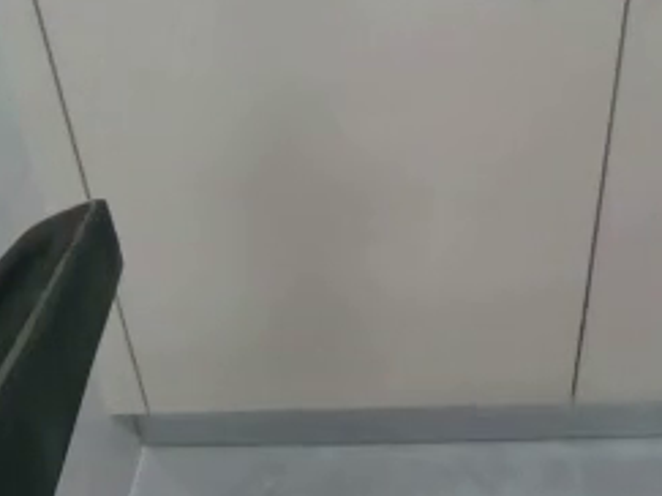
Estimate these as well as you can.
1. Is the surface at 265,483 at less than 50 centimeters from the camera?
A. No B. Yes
A
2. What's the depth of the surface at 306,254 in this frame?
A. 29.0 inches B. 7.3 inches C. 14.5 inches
A
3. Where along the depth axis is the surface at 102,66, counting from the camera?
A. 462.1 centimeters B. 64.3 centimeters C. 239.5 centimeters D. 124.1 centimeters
B
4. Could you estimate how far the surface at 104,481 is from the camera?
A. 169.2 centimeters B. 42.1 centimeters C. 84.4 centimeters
C
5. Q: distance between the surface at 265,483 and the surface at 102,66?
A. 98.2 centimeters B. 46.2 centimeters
B
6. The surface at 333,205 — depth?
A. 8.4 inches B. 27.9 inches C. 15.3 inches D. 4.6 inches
B
